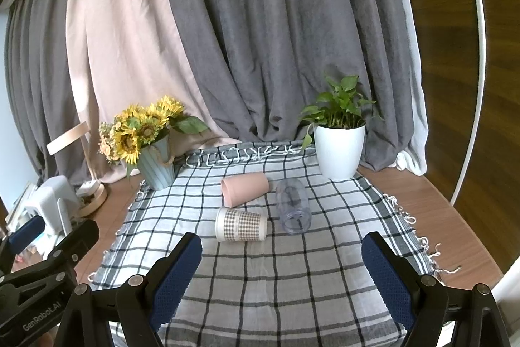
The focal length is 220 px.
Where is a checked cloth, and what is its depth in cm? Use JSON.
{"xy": [285, 304], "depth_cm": 30.7}
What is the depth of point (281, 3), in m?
0.457
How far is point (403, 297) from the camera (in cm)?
6.3
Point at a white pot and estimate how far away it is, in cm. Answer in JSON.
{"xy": [339, 147], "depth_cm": 53.3}
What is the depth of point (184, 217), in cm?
51.0
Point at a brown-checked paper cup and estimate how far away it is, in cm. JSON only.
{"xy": [233, 225], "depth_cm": 40.2}
